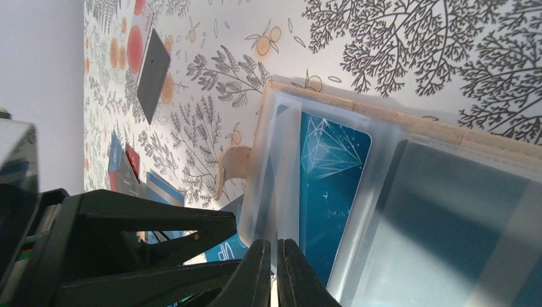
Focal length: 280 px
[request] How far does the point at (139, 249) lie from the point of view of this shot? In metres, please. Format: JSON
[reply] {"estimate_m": 0.161}
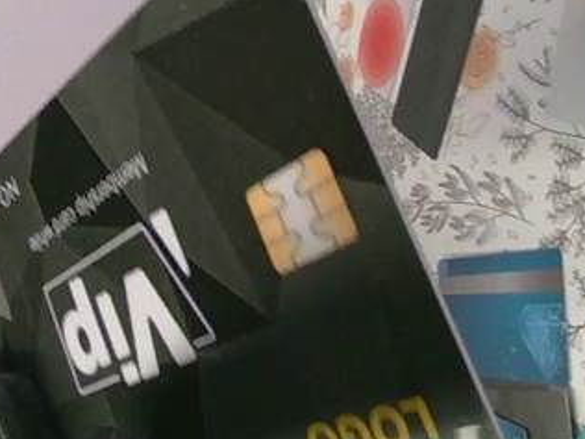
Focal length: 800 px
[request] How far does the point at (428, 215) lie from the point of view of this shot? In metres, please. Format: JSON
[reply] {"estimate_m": 0.414}
